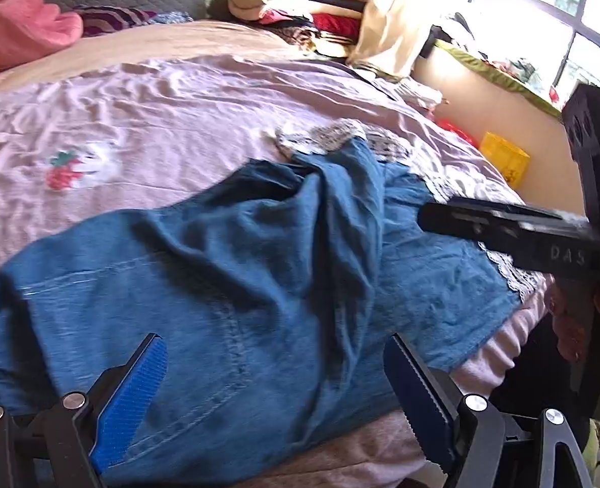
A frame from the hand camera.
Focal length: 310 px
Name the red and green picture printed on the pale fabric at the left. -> It looks like a strawberry.
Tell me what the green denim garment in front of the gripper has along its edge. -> The denim garment is blue, not green, and it has white lace trim along its edge.
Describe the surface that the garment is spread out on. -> A bed with a pinkish cover
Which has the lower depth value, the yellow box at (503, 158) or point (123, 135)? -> Point (123, 135).
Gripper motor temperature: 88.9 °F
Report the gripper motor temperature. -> 88.9 °F
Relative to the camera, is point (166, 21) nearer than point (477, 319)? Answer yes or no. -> No.
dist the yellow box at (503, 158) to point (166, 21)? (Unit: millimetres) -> About 1941 mm.
